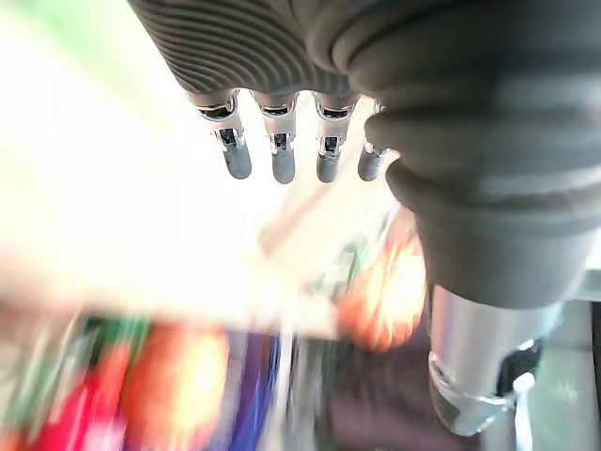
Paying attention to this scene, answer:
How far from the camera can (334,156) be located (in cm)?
16.6

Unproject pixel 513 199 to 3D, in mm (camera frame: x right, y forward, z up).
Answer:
(34, 48, 7)

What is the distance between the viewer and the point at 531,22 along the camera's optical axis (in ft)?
0.121

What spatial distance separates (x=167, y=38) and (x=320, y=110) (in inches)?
2.86

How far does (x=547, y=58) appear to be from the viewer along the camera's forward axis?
3.9 cm

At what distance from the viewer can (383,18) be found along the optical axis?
0.151 ft

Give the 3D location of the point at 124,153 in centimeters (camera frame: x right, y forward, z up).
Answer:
(-15.3, 24.9, 7.6)

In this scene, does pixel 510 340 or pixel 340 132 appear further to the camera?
pixel 340 132

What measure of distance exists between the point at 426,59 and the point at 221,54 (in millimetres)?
51

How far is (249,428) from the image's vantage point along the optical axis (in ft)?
1.612

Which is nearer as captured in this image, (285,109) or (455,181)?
(455,181)

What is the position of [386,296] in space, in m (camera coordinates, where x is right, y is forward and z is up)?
(0.162, 0.590, -0.107)

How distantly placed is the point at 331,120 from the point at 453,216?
0.096 metres

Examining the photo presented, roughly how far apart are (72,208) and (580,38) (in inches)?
9.93

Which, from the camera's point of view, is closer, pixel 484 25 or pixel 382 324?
pixel 484 25

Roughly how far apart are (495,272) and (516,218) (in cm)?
1.2

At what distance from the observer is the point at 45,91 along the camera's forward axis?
0.639ft

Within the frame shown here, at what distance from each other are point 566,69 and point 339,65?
1.52 inches

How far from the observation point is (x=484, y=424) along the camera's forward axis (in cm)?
7.8

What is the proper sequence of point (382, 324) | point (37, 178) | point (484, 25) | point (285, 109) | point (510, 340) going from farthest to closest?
point (382, 324) → point (37, 178) → point (285, 109) → point (510, 340) → point (484, 25)

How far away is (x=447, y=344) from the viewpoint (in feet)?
0.233

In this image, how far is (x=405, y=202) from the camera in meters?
0.064

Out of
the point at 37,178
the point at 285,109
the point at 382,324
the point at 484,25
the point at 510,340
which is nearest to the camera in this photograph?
the point at 484,25
